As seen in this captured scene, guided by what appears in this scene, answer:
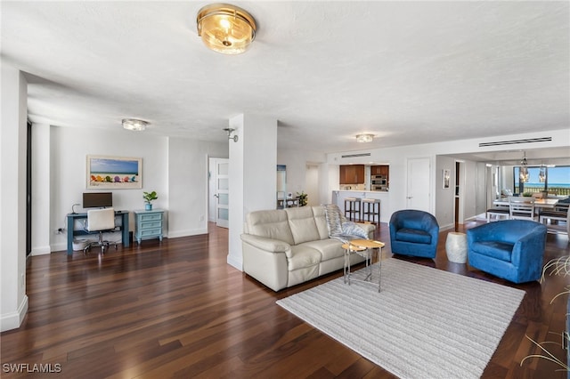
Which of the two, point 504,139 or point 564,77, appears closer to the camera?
point 564,77

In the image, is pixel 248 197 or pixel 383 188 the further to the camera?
pixel 383 188

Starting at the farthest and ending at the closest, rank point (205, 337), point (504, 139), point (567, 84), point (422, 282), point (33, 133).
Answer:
1. point (504, 139)
2. point (33, 133)
3. point (422, 282)
4. point (567, 84)
5. point (205, 337)

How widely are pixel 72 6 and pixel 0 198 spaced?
6.25 ft

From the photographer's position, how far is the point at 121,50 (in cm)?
203

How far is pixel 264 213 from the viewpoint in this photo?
3.83 m

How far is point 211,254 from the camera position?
4785 mm

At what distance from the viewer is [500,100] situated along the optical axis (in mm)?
3240

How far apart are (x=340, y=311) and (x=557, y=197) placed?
11.3m

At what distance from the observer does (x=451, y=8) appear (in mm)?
1507

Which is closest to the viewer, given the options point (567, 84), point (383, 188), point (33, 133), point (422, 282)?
point (567, 84)

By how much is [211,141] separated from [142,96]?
11.4 ft

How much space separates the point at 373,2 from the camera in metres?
1.47

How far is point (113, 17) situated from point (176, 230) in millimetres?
5254

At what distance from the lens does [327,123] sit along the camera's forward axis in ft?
15.0

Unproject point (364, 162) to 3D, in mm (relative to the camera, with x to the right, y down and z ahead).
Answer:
(2623, -894, 8328)

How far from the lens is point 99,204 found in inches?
204

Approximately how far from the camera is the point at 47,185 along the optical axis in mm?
4723

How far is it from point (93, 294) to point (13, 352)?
1.08m

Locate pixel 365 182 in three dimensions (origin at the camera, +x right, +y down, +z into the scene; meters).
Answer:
(3.41, -0.28, 10.72)

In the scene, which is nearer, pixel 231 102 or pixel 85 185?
pixel 231 102

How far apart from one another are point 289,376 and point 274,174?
2.93m

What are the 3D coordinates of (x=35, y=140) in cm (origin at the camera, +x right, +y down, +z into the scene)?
(-456, -90, 462)
